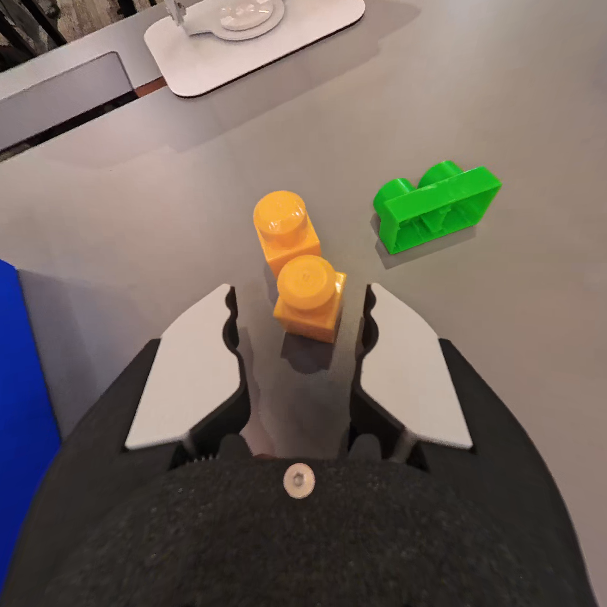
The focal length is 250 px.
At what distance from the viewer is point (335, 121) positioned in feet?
0.731

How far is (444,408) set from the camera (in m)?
0.066

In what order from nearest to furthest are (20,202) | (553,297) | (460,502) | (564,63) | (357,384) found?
(460,502) < (357,384) < (553,297) < (564,63) < (20,202)

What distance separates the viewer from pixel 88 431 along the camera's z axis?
0.061 metres

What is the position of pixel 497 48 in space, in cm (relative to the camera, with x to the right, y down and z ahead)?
(17.4, -22.8, 22.8)

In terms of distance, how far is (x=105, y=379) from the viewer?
0.168 metres

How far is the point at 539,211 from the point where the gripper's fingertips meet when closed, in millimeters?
169

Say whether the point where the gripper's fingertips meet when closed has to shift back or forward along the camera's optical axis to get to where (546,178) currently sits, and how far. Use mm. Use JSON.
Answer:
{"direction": "forward", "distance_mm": 35}

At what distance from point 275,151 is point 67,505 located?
0.242 metres

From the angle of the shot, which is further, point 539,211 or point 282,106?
point 282,106

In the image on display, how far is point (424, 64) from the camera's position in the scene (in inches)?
9.19

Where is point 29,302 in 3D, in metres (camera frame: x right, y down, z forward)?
(-0.211, -0.001, 0.197)

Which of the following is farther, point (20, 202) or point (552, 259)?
point (20, 202)

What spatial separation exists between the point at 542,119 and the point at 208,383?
29.5 cm

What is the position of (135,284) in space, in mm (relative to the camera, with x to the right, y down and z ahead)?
(-126, -15, 191)

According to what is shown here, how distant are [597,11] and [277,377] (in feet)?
1.380

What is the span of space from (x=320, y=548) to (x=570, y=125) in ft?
0.988

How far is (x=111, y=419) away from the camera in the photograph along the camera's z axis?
6.4 cm

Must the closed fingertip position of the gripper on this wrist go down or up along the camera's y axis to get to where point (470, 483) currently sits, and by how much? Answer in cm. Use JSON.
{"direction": "down", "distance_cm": 4.6}

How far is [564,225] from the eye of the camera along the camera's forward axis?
165 millimetres

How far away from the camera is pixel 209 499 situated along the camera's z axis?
0.047 m

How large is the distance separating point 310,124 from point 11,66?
184.6 cm

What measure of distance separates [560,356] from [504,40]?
0.935 ft

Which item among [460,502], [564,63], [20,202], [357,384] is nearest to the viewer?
[460,502]

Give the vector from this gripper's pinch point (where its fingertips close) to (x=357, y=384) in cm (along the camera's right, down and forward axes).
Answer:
(1.7, 3.3, -7.0)

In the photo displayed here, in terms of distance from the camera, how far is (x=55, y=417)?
163 mm
